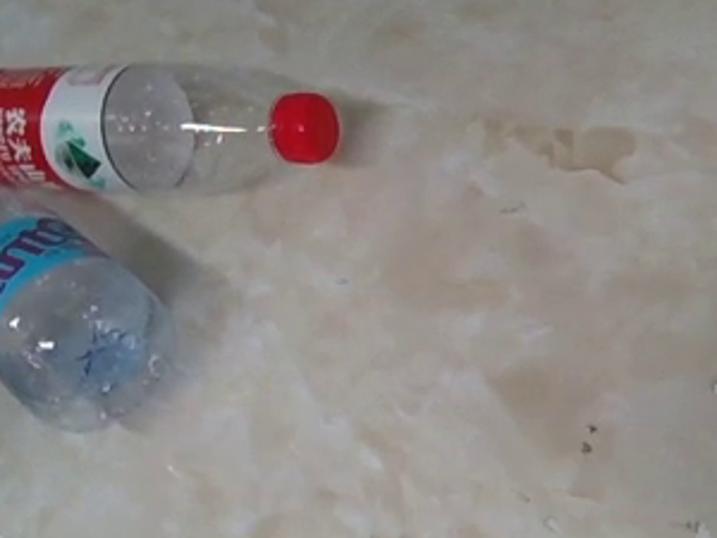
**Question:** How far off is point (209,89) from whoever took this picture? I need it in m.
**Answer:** 0.492 m.

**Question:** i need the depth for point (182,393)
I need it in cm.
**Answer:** 44.3 cm.

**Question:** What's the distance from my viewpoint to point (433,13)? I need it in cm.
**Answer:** 49.5 cm.

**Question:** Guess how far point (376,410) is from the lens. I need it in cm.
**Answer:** 39.5 cm.

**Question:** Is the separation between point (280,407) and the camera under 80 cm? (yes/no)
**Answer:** Yes.

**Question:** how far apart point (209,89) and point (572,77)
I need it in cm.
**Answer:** 18.2 cm.

